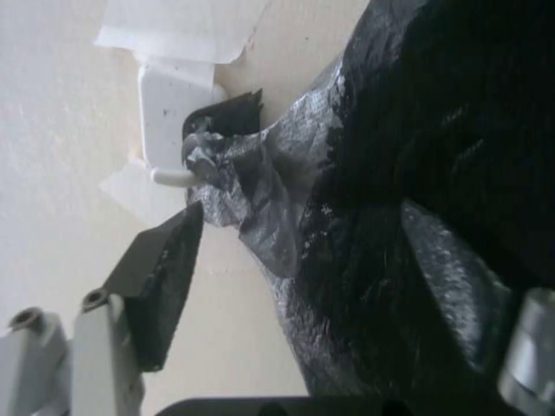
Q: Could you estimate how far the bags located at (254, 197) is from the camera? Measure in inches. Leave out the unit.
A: 5.6
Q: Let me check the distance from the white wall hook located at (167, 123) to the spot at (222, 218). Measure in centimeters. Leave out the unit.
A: 5.8
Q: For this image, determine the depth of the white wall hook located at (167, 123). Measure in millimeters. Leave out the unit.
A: 164
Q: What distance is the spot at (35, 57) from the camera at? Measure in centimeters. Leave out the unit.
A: 19.3
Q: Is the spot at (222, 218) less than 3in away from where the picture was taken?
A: no
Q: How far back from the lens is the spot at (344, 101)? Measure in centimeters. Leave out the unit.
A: 11.9
